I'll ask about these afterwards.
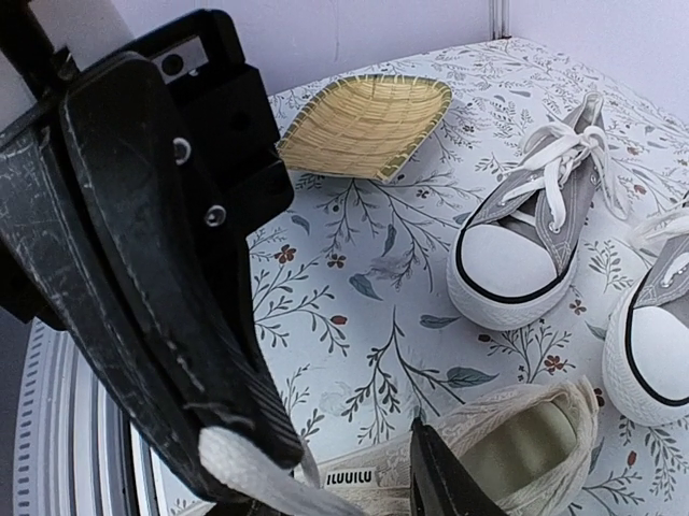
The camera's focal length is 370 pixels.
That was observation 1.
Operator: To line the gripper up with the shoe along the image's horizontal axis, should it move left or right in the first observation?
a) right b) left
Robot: a) right
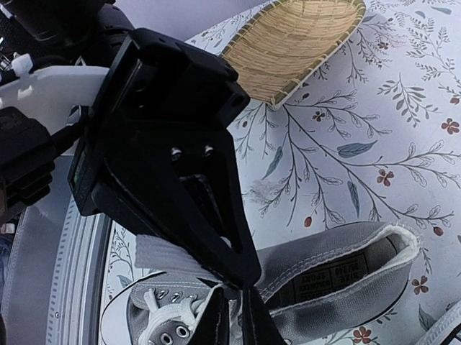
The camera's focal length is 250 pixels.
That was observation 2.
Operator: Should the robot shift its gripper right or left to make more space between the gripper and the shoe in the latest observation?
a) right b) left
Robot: b) left
